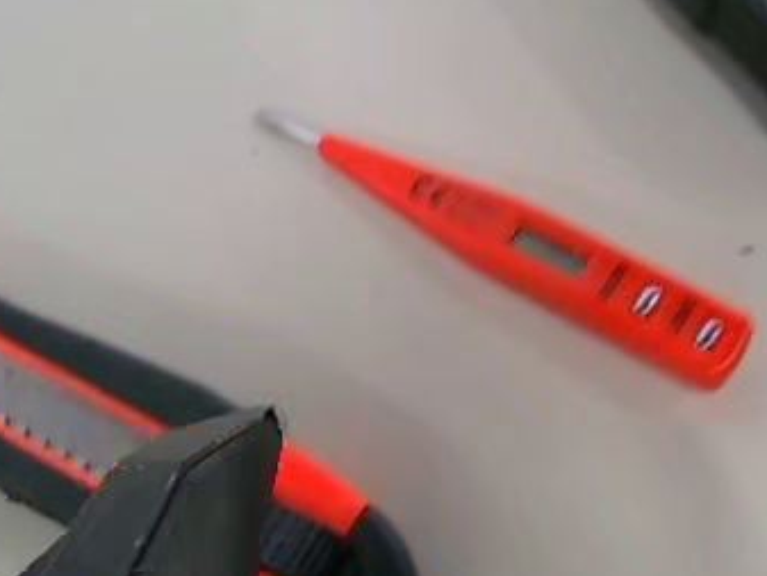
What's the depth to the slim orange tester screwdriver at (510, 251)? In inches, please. about 7 inches
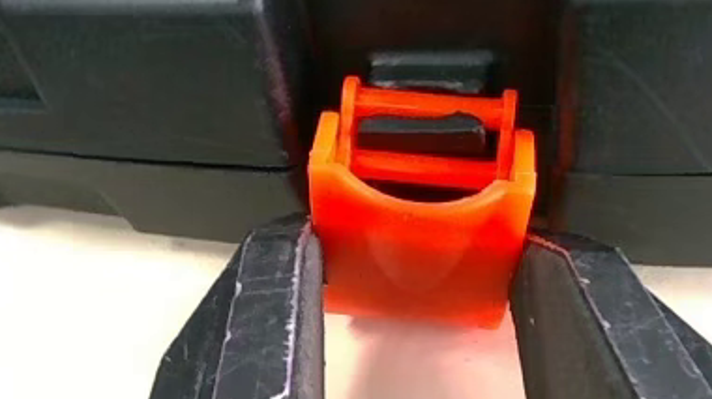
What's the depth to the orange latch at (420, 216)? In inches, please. about 4 inches
